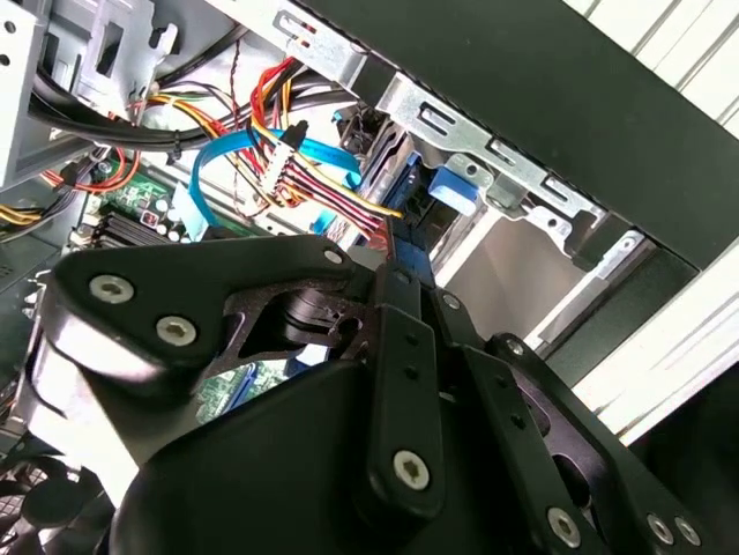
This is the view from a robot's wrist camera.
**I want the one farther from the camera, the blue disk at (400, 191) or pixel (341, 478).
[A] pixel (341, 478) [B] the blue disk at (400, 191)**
B

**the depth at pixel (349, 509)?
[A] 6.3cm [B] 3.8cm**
A

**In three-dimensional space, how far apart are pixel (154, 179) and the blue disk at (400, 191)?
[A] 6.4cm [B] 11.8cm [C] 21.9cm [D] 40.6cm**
C

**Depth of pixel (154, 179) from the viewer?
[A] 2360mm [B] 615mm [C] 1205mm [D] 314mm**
D

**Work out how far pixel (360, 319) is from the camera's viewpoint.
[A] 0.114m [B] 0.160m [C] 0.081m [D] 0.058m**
A

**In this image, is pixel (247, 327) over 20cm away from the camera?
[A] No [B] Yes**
A

